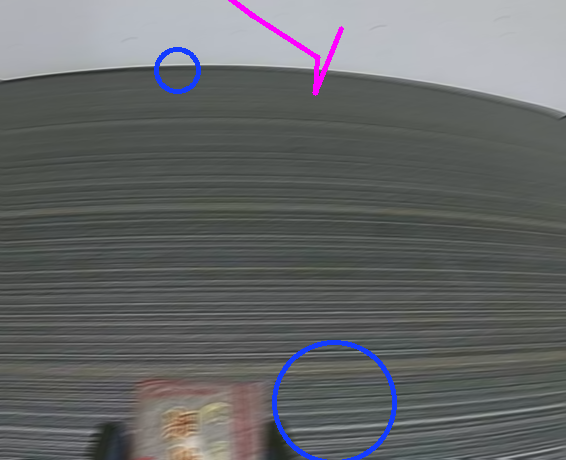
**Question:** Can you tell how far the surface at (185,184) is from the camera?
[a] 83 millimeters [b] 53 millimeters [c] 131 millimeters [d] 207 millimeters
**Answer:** d

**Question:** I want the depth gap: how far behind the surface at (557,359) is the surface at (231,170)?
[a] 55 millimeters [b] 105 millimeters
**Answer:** a

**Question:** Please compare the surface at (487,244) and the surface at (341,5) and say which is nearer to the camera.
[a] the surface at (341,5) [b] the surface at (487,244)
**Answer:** b

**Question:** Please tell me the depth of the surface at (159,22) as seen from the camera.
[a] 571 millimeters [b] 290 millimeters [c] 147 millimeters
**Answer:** b

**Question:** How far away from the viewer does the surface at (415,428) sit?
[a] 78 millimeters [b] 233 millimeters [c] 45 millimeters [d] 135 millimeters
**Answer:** d

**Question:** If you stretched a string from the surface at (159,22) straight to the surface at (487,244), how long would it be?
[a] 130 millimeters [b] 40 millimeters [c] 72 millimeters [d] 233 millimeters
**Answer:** d

